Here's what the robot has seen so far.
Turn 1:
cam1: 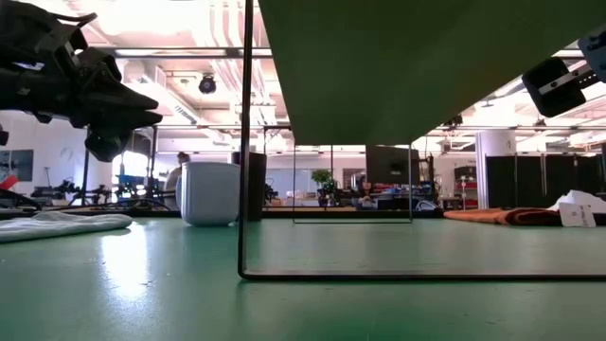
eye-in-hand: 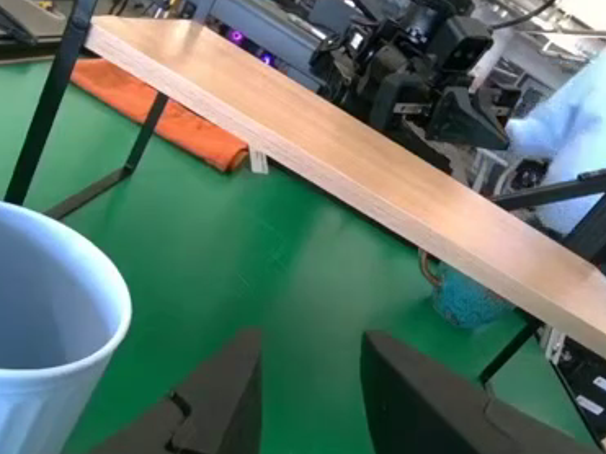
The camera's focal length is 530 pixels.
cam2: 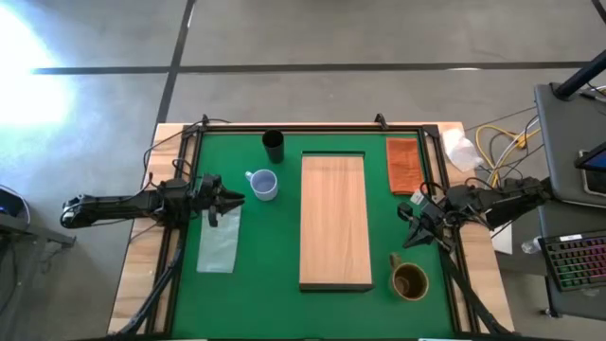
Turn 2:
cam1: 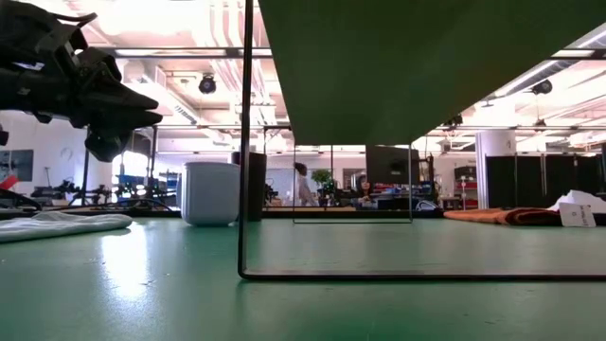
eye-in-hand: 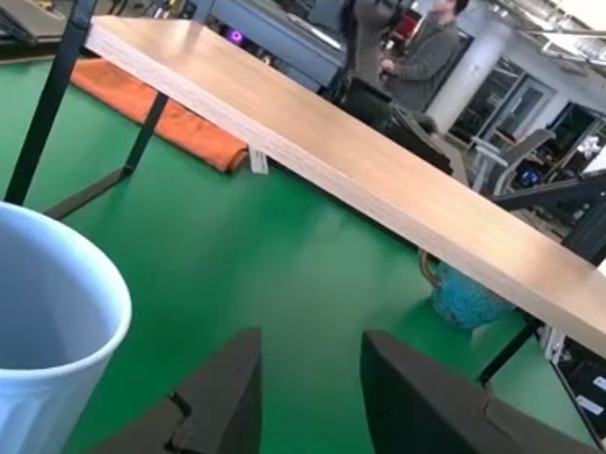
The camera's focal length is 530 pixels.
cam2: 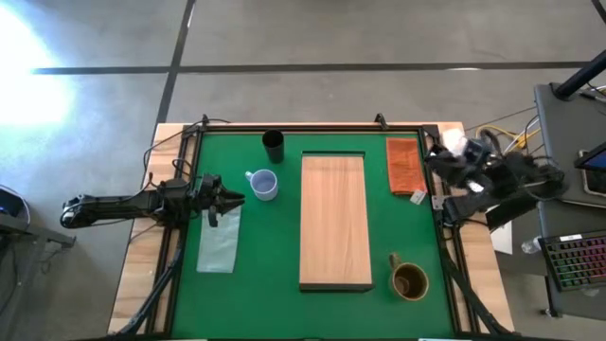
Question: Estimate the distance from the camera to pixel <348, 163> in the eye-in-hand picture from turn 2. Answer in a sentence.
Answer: Pixel <348, 163> in the eye-in-hand picture from turn 2 lies at roughly 33.3 centimetres from the camera.

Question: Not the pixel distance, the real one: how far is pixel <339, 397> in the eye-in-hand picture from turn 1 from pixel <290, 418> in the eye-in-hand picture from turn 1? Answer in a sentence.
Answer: The distance from pixel <339, 397> in the eye-in-hand picture from turn 1 to pixel <290, 418> in the eye-in-hand picture from turn 1 is 6.2 centimetres.

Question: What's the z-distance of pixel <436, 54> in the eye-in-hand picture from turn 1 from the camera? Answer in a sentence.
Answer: The distance from the camera to pixel <436, 54> in the eye-in-hand picture from turn 1 is 55.8 centimetres.

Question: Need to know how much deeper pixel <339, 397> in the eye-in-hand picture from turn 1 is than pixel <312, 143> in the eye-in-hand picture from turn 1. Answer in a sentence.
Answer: Along the viewing axis, pixel <339, 397> in the eye-in-hand picture from turn 1 lies beyond pixel <312, 143> in the eye-in-hand picture from turn 1 by 10.0 centimetres.

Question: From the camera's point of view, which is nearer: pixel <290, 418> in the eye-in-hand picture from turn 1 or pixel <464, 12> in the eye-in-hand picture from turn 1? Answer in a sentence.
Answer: Of pixel <290, 418> in the eye-in-hand picture from turn 1 and pixel <464, 12> in the eye-in-hand picture from turn 1, the one in front from the camera's view is pixel <290, 418> in the eye-in-hand picture from turn 1.

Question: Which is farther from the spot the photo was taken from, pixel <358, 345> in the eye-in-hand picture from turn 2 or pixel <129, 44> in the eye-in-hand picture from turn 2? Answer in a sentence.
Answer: Ranking pixel <358, 345> in the eye-in-hand picture from turn 2 and pixel <129, 44> in the eye-in-hand picture from turn 2 by depth, the farther comes out as pixel <358, 345> in the eye-in-hand picture from turn 2.

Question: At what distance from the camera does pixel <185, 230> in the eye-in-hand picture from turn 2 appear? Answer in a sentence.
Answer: From where the picture was taken, pixel <185, 230> in the eye-in-hand picture from turn 2 is about 51.9 centimetres away.

